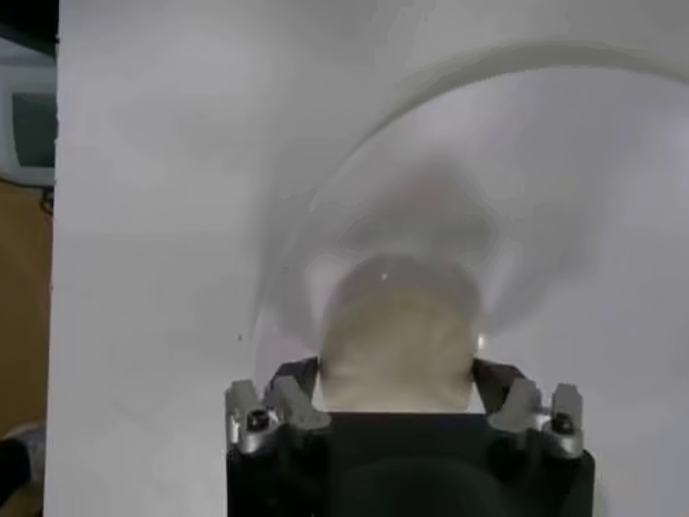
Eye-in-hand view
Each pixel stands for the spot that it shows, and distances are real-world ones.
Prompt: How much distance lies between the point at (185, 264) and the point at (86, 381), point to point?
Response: Around 9.0 centimeters.

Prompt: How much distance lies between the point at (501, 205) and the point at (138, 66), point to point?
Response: Around 21.5 centimeters.

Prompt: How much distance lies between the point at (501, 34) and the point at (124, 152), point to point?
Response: Around 21.8 centimeters.

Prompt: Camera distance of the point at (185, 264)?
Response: Around 26.4 centimeters.

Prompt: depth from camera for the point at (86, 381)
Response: Around 27.3 centimeters.

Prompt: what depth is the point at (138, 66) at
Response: Around 26.4 centimeters.

